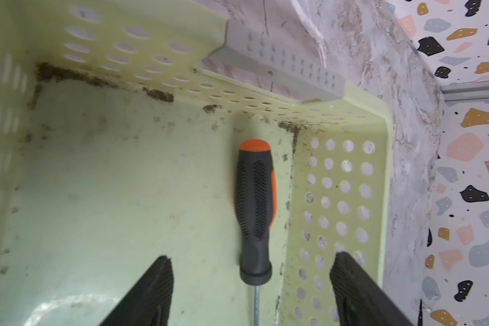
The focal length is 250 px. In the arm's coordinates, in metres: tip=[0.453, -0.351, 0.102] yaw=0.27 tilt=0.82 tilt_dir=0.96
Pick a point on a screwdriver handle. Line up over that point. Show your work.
Screwdriver handle: pixel (255, 187)
Spot straight below the gripper: (166, 216)
Gap right in the picture ~ 0.055 m
Gap up in the picture ~ 0.013 m
Picture right, in the arm's axes = (cos(yaw), sin(yaw)) = (cos(0.27), sin(0.27)) = (0.964, 0.267)
Picture up, in the arm's axes = (-sin(yaw), cos(yaw)) = (-0.267, 0.964)
Move = gap right * picture right + gap up * picture up = 0.055 * (0.964, 0.267) + 0.013 * (-0.267, 0.964) = (0.050, 0.027) m
Target = tip + move = (0.453, -0.351) + (0.050, 0.027) = (0.503, -0.324) m
Distance to move = sqrt(0.050**2 + 0.027**2) = 0.057 m
Lined up already (within 0.02 m)? 0.057 >= 0.02, so no
